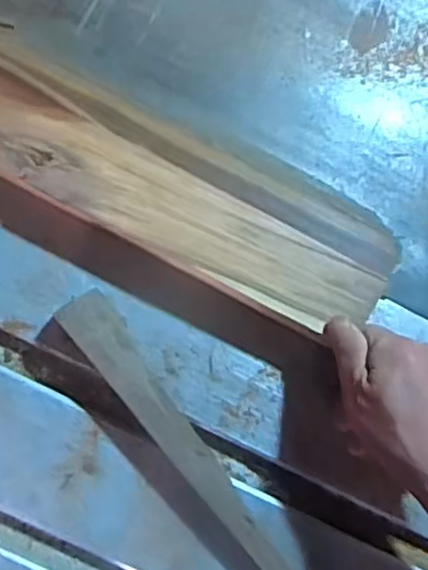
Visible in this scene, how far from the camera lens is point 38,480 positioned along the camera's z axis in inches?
17.24

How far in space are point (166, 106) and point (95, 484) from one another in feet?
0.880

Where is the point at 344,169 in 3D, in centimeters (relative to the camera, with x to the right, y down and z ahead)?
(9.5, -8.4, 48.2)

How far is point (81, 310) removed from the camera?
43.7cm

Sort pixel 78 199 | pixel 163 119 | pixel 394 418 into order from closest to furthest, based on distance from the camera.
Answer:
pixel 394 418
pixel 78 199
pixel 163 119

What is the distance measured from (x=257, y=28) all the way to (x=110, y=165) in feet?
0.523

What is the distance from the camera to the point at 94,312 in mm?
437

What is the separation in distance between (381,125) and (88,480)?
1.082ft

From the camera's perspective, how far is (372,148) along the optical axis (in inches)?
19.14

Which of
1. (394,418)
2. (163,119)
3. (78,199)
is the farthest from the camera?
(163,119)

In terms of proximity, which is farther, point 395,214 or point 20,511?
point 395,214

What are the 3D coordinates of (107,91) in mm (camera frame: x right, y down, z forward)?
(-74, -135, 470)

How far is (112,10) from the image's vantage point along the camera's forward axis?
48.3 centimetres

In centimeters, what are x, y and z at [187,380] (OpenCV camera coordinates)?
(-1.8, 6.6, 45.3)

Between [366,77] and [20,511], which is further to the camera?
[366,77]

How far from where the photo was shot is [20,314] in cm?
45.1

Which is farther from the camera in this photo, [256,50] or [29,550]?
[256,50]

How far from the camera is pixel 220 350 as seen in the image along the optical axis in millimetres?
460

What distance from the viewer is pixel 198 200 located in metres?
0.442

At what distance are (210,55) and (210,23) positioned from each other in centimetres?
2.4

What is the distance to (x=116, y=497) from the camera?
1.443 feet

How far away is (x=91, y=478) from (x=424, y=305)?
26.6cm

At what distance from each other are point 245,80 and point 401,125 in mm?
119
